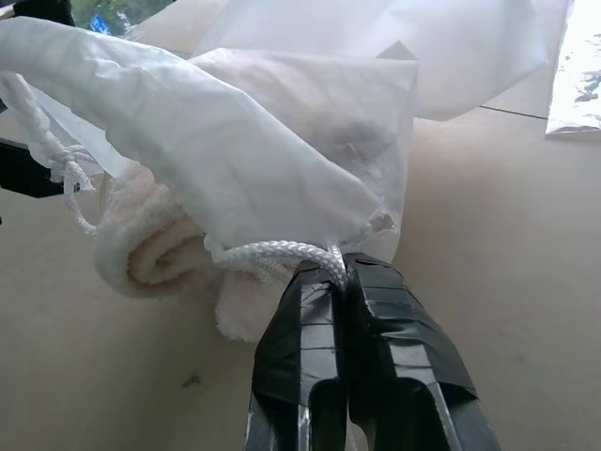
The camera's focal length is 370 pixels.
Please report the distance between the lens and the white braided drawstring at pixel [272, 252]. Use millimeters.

84 millimeters

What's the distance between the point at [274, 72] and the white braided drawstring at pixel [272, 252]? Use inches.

3.1 inches

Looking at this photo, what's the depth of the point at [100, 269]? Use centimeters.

12.6 centimeters

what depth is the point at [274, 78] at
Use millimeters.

133 millimeters

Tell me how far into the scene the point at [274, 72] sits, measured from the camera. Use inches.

5.3 inches

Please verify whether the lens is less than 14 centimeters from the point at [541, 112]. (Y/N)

N

